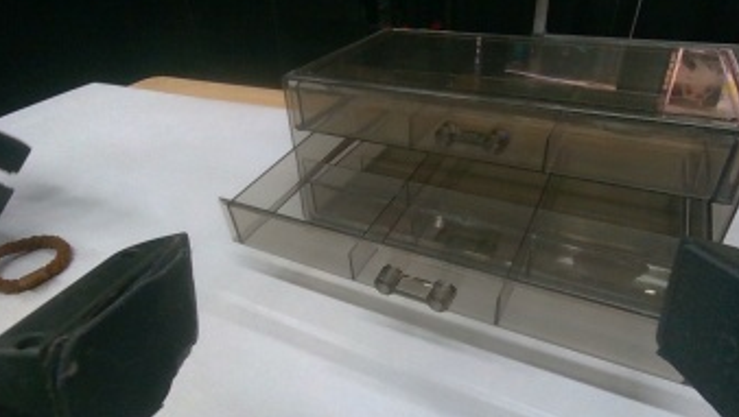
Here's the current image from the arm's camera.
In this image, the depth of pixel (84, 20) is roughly 1.12 m.
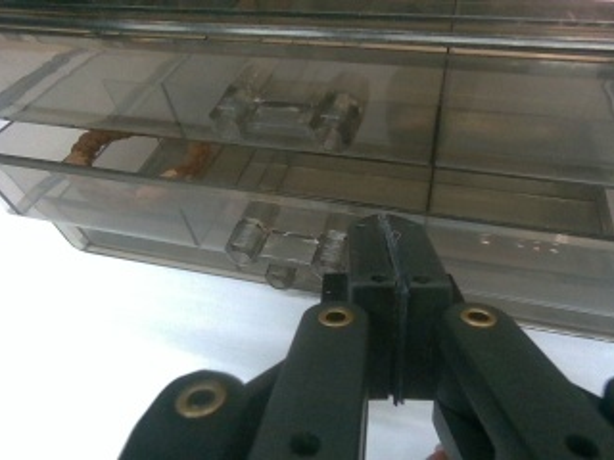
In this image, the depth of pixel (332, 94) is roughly 0.10 m.
